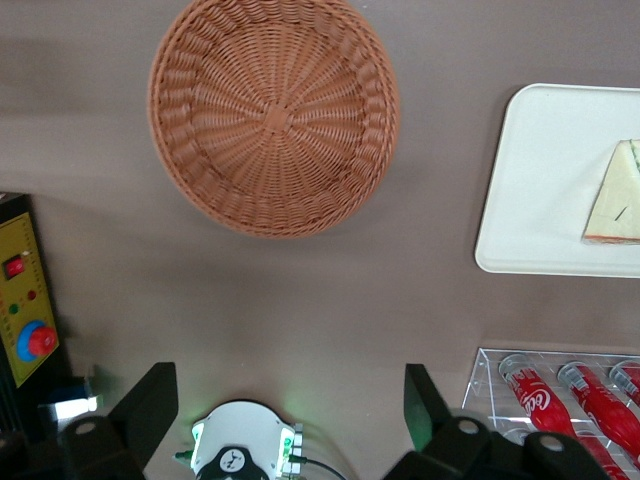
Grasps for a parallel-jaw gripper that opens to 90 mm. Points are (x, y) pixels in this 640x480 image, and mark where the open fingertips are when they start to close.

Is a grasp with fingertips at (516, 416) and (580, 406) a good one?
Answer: Yes

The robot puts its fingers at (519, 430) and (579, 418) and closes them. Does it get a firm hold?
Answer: No

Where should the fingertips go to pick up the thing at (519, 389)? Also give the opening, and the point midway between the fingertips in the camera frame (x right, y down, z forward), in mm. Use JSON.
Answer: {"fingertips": [[517, 415], [578, 404]], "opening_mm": 85, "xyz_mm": [327, 239, 559]}

